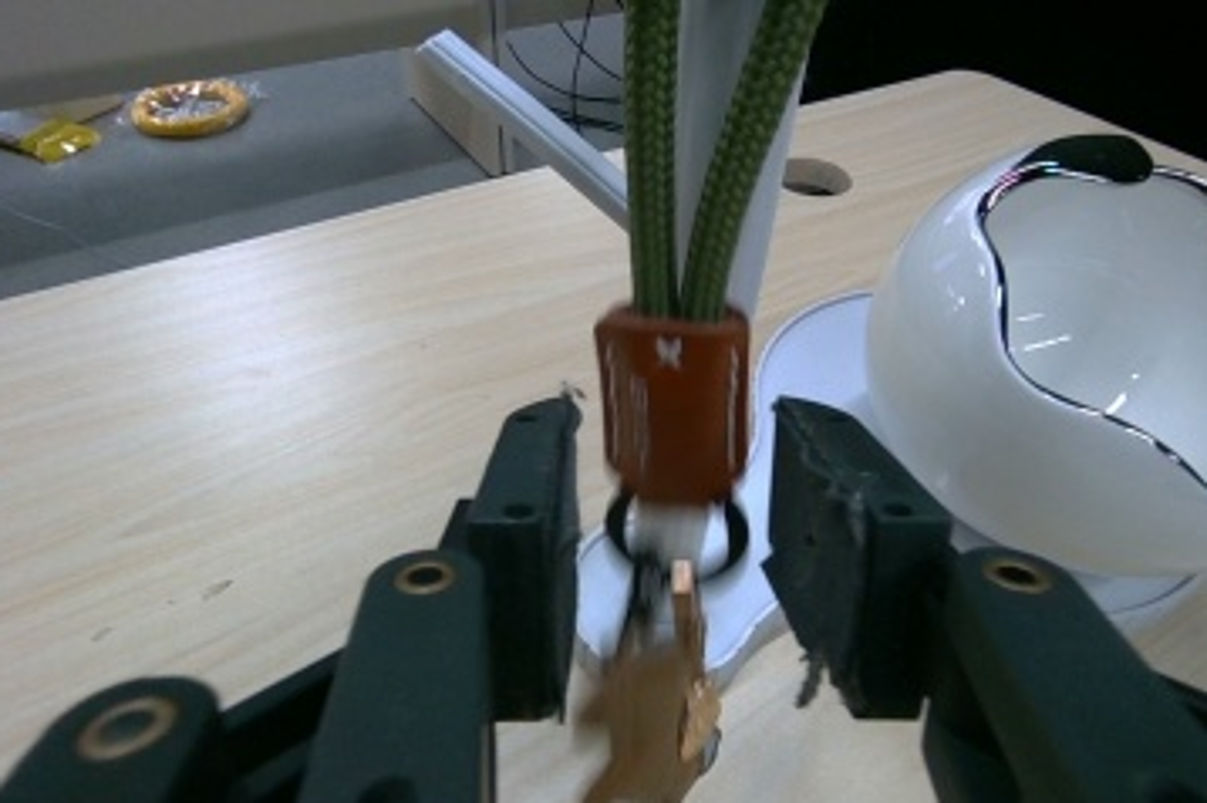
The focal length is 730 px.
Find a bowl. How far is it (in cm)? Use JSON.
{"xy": [1100, 332], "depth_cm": 26.5}
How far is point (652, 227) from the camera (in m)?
0.089
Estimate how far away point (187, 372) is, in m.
0.296
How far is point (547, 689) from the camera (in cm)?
7.7
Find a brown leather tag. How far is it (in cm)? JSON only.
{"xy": [672, 369], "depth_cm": 9.1}
